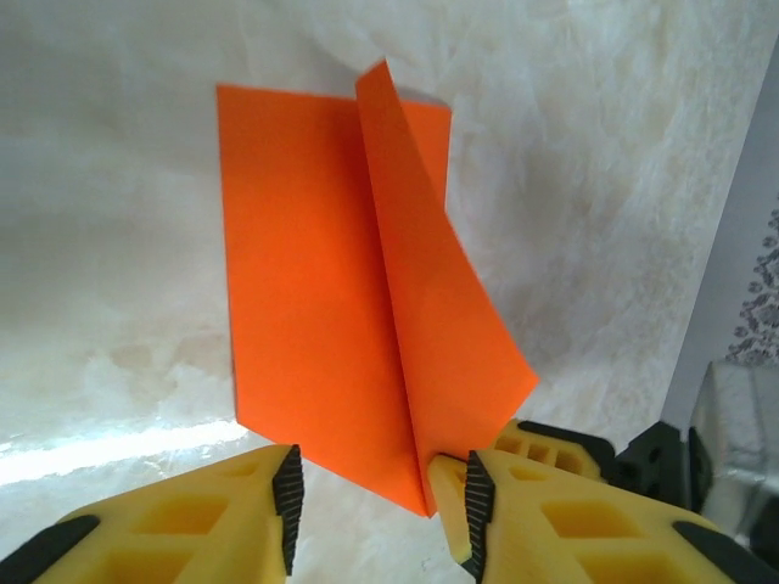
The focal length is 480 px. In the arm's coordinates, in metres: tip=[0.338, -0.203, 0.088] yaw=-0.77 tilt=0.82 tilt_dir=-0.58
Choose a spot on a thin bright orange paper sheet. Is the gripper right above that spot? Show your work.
Thin bright orange paper sheet: at (380, 361)
Where the gripper would land: (206, 357)
Gap right in the image ≈ 0.071 m
Gap up in the image ≈ -0.024 m
Image right, in the arm's axes = (cos(yaw), sin(yaw)) = (cos(-0.77), sin(-0.77)) = (0.718, -0.696)
Image up, in the arm's axes = (-sin(yaw), cos(yaw)) = (0.696, 0.718)
Move = gap right × image right + gap up × image up = 0.071 × (0.718, -0.696) + (-0.024) × (0.696, 0.718) = (0.034, -0.067) m
Target = tip + move = (0.338, -0.203) + (0.034, -0.067) = (0.372, -0.270) m
Distance to move = √(0.034² + (-0.067)²) = 0.075 m
Lined up (within 0.02 m)? 0.075 ≥ 0.02, so no
